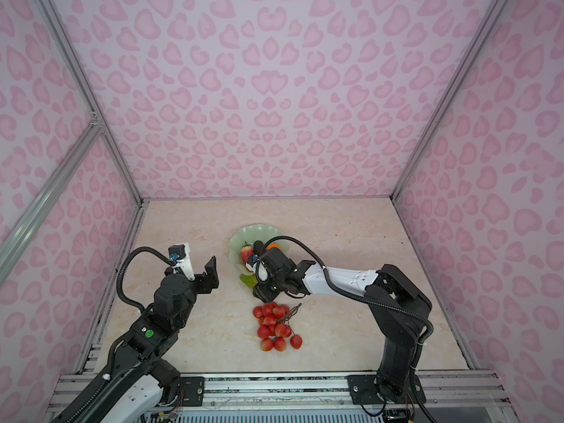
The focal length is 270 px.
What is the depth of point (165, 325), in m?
0.56
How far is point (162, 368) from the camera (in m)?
0.67
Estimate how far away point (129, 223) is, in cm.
121.2
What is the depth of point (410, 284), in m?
0.52
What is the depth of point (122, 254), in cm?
110.1
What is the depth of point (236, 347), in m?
0.83
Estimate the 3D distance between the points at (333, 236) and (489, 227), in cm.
48.2
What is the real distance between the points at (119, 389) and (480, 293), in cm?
100.6
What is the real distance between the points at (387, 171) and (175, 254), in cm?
98.6
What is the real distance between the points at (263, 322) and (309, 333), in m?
0.15
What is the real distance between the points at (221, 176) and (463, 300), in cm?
99.7
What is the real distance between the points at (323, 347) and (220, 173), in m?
0.77
